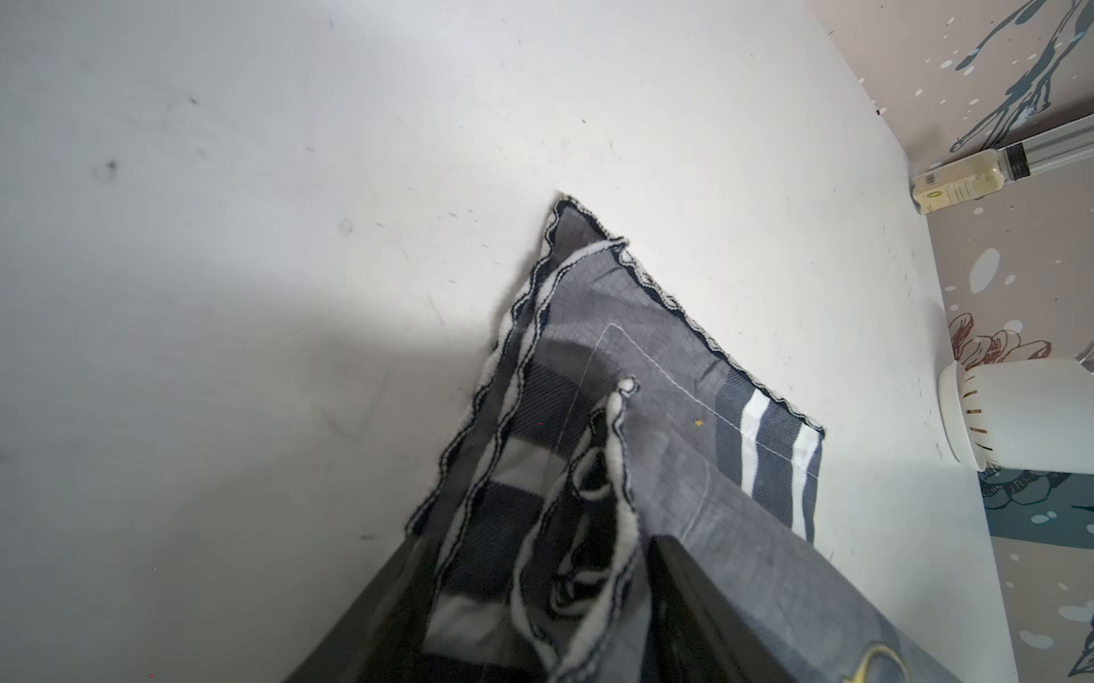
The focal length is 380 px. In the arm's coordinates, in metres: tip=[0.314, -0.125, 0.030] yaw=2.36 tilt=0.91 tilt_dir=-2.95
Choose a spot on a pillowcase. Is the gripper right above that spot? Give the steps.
Pillowcase: at (650, 356)
Spot straight below the gripper: (542, 551)
Gap right in the image ≈ 0.062 m
Gap up in the image ≈ 0.055 m
Image right, in the arm's axes = (cos(yaw), sin(yaw)) = (cos(2.36), sin(2.36)) = (-0.710, 0.704)
Image up, in the arm's axes = (-sin(yaw), cos(yaw)) = (-0.704, -0.710)
Move = gap right × image right + gap up × image up = 0.062 × (-0.710, 0.704) + 0.055 × (-0.704, -0.710) = (-0.083, 0.005) m
New position = tip + move = (0.314, -0.125) + (-0.083, 0.005) = (0.231, -0.120) m
Distance to move = √((-0.083)² + 0.005²) = 0.083 m
Lined up (within 0.02 m)? 0.083 ≥ 0.02, so no
